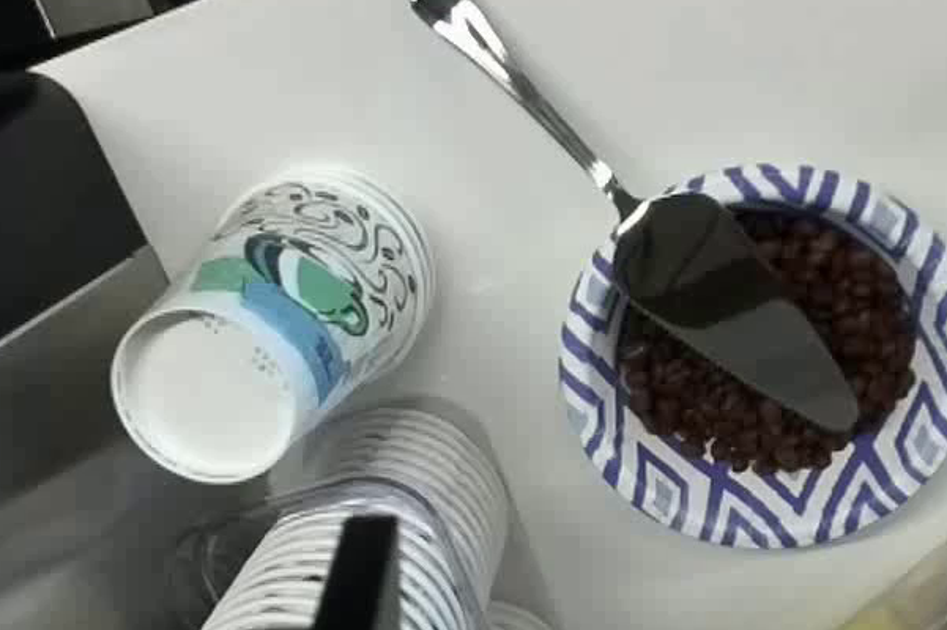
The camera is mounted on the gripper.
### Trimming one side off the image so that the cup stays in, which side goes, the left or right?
Right.

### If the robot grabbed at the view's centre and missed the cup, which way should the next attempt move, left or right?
Left.

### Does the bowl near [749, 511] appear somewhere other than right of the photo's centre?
No.

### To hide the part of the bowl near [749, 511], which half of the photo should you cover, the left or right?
Right.

